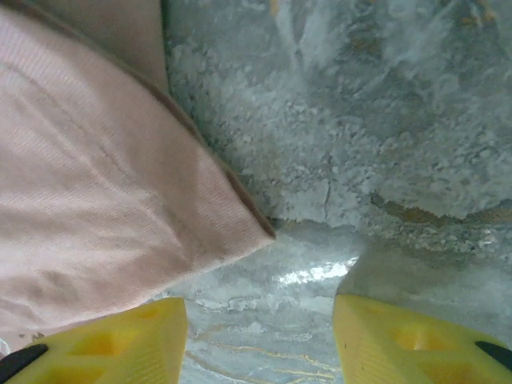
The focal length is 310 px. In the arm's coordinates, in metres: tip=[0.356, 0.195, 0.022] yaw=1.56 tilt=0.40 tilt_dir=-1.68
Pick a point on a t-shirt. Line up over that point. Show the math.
T-shirt: at (97, 184)
Spot straight below the gripper: (269, 294)
Error right in the picture ≈ -0.039 m
Error up in the picture ≈ 0.040 m
Picture right, in the arm's axes = (cos(yaw), sin(yaw)) = (cos(1.56), sin(1.56)) = (0.011, 1.000)
Picture up, in the arm's axes = (-sin(yaw), cos(yaw)) = (-1.000, 0.011)
Move = error right × picture right + error up × picture up = -0.039 × (0.011, 1.000) + 0.040 × (-1.000, 0.011) = (-0.040, -0.039) m
Goal = tip + move = (0.356, 0.195) + (-0.040, -0.039) = (0.316, 0.156) m
Length of the move = √((-0.040)² + (-0.039)²) = 0.056 m
Lined up before moving (within 0.02 m)? 0.056 ≥ 0.02, so no
